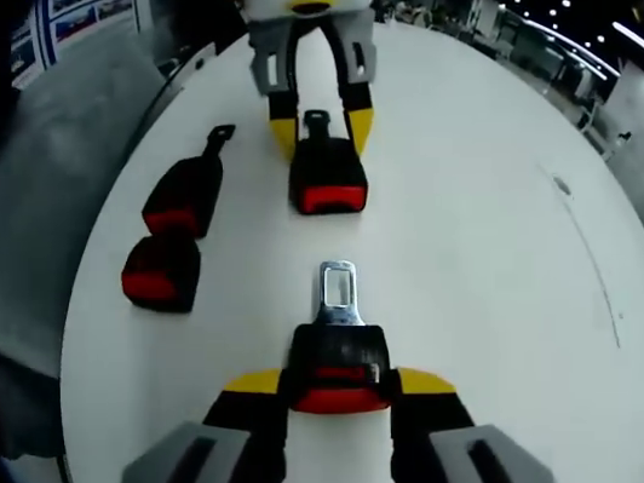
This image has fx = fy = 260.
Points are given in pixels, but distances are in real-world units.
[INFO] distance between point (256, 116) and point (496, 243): 293 millimeters.
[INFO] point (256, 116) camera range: 277 millimeters.
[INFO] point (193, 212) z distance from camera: 156 millimeters.
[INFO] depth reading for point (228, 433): 53 millimeters.
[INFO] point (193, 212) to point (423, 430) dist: 171 millimeters.
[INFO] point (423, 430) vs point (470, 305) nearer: Point (423, 430).
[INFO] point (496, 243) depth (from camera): 190 millimeters.
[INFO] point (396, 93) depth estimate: 337 millimeters.
